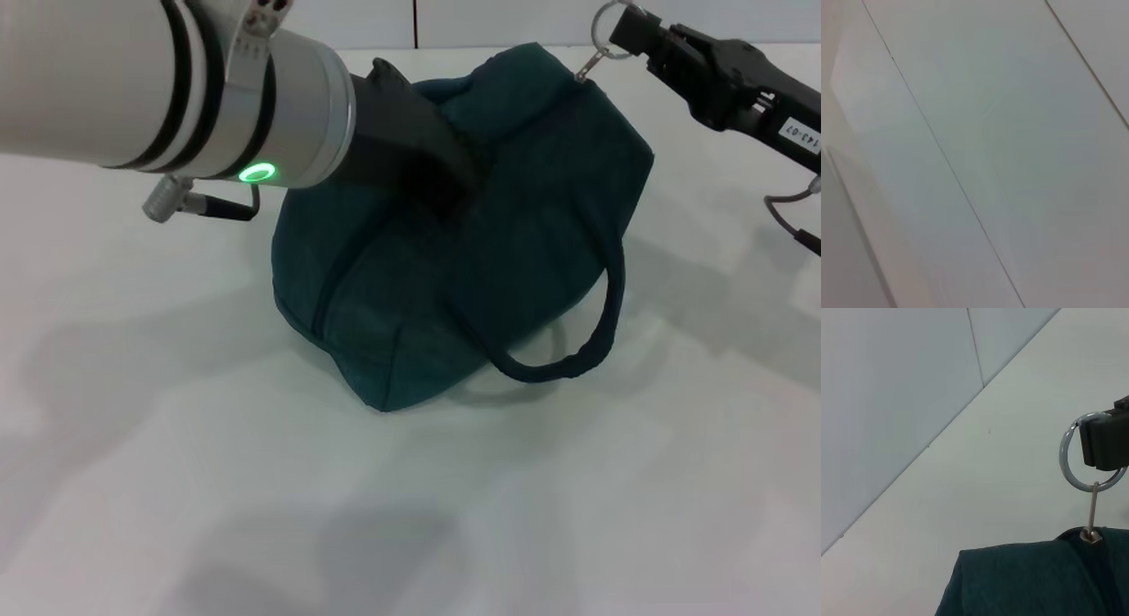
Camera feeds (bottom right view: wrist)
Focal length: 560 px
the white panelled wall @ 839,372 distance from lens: 444mm.
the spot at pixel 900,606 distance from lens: 441mm.
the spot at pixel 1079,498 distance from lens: 488mm.
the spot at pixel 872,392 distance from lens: 479mm.
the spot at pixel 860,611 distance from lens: 445mm.
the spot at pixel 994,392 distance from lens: 619mm.
